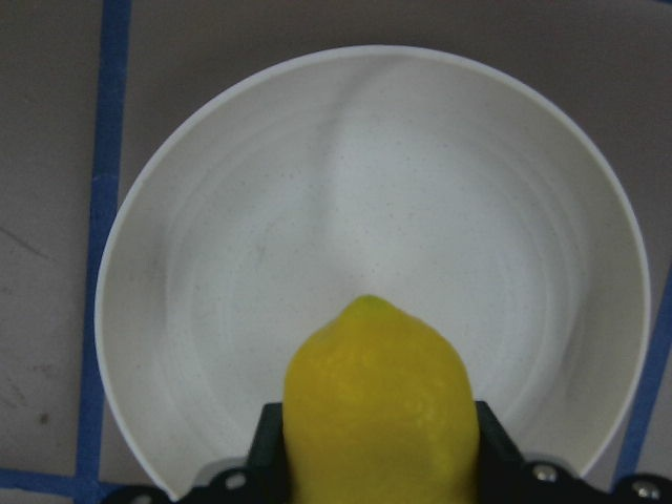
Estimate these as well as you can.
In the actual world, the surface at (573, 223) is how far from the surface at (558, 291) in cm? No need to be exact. 3 centimetres
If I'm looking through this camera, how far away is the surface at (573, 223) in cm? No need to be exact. 18 centimetres
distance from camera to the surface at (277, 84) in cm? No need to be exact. 16 centimetres
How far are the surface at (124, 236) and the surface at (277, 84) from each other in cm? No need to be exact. 7 centimetres
